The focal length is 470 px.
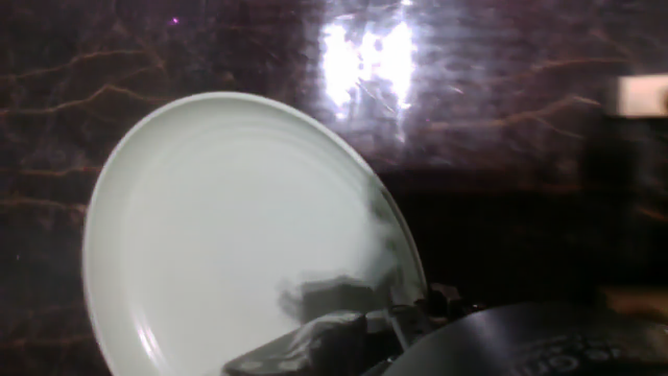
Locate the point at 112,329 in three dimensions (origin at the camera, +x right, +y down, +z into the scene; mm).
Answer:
(-118, 71, 245)

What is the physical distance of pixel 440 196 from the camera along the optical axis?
0.876 ft

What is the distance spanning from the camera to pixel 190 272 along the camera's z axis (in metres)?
0.246

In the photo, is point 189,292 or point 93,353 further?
point 93,353

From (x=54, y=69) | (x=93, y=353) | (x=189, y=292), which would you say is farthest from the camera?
(x=93, y=353)

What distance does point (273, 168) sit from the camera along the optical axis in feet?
0.744

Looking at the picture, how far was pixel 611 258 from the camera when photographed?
0.264m

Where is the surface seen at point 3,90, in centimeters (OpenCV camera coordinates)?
(-20.2, -6.0, 28.2)

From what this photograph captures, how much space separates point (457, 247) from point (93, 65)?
23.5 cm

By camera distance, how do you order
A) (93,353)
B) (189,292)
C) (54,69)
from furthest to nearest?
(93,353)
(54,69)
(189,292)

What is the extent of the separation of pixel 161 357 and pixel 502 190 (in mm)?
205

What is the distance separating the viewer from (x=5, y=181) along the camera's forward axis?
292 millimetres

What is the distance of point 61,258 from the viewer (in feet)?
0.972

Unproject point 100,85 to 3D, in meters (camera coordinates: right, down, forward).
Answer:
(-0.140, -0.062, 0.276)

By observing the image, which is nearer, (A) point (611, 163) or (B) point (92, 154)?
(A) point (611, 163)

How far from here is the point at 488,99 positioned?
0.838 ft

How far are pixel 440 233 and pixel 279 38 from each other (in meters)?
0.142

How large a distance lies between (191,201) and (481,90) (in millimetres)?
163

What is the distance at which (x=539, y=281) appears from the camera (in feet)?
0.885

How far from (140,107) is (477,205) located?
20.2cm

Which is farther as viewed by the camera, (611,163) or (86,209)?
(86,209)

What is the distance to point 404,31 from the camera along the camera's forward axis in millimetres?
254
